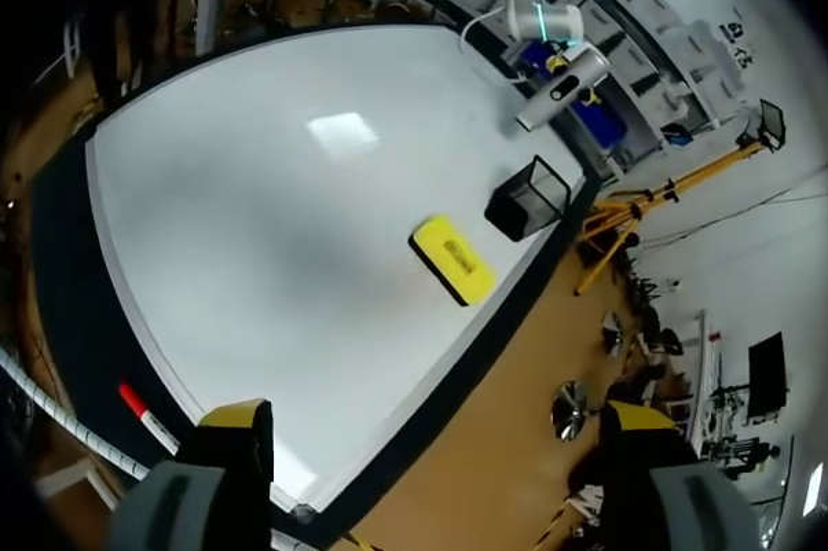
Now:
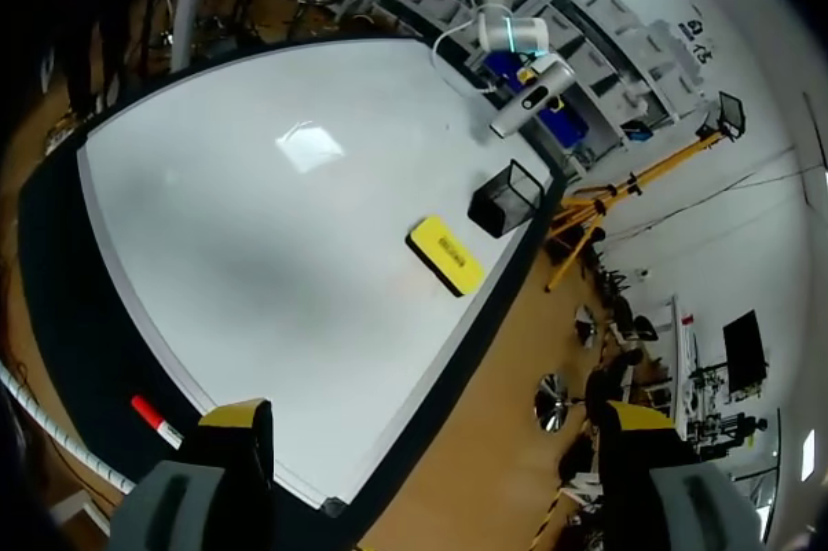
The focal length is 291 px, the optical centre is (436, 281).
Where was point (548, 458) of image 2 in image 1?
[558, 467]
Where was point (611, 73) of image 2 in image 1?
[651, 72]
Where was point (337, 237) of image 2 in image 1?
[334, 233]
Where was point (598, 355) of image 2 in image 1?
[622, 365]
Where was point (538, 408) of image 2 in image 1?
[555, 415]
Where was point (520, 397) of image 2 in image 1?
[537, 403]
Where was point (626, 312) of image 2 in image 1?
[654, 323]
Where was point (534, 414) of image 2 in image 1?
[550, 421]
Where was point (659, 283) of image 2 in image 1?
[690, 296]
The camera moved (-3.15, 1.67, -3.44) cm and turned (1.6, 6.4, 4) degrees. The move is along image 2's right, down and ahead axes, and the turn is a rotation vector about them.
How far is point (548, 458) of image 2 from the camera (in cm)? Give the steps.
Match in image 1: (558, 467)
Lens distortion: too large to triangulate
Estimated depth ≈ 142.4 cm
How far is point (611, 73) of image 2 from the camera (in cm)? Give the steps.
Match in image 1: (651, 72)
Lens distortion: too large to triangulate
Estimated depth ≈ 118.9 cm
